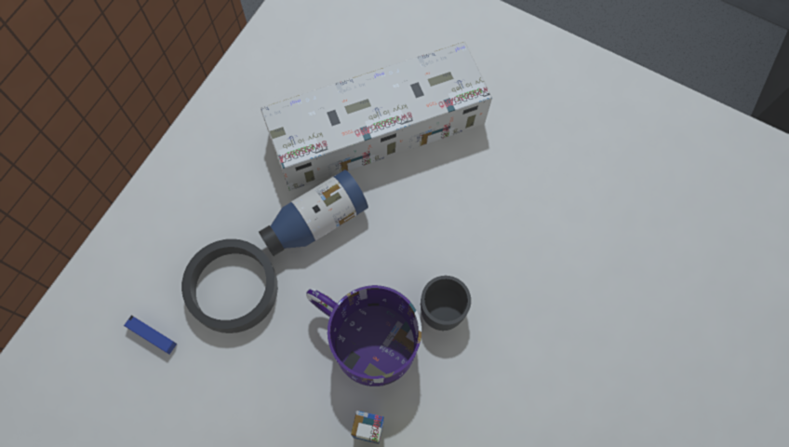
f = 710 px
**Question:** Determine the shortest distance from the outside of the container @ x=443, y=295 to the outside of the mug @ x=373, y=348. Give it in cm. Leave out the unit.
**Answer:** 1.1

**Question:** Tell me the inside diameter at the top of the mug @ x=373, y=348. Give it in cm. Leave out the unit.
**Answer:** 8.2

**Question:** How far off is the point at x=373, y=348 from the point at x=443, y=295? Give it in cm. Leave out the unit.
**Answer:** 9.0

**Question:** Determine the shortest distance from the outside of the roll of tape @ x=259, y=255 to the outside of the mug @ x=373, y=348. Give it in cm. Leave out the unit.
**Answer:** 3.8

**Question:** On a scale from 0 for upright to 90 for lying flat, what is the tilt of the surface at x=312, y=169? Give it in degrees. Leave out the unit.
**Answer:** 0

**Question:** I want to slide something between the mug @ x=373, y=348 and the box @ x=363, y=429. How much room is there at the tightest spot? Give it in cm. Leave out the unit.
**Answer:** 2.9

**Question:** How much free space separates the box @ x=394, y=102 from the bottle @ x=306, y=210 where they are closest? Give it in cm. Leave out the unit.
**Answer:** 1.0

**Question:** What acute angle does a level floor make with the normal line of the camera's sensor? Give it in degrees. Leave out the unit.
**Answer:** 70

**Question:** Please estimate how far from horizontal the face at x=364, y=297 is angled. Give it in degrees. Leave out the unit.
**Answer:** 89

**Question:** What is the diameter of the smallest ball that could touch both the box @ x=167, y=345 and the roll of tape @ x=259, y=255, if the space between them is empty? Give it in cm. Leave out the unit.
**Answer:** 3.0

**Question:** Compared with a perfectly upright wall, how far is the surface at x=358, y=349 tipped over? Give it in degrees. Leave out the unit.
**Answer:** 90

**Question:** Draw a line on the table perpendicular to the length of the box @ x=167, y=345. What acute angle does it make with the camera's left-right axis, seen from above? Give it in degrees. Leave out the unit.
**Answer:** 62

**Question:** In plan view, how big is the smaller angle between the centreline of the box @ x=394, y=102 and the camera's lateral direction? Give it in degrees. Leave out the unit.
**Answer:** 21

